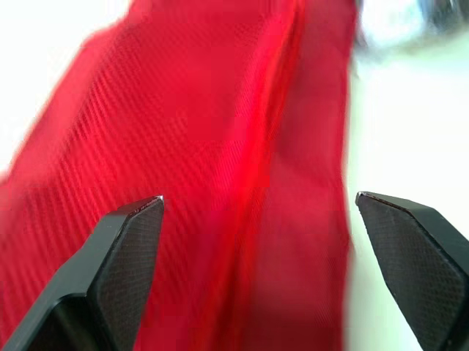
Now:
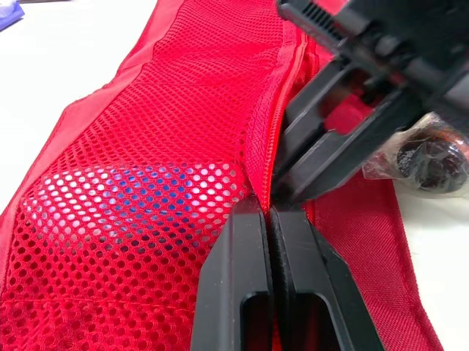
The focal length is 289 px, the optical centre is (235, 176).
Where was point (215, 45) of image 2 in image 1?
out of view
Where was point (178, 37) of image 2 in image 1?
out of view
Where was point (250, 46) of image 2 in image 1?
out of view
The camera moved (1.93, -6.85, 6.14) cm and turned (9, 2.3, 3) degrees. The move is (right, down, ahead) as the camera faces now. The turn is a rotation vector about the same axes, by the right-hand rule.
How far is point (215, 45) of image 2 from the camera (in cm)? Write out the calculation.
Same point in image 1: out of view, so can't triangulate
Estimated depth ≈ 18.1 cm
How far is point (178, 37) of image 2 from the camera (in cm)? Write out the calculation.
Same point in image 1: out of view, so can't triangulate
Estimated depth ≈ 19.4 cm
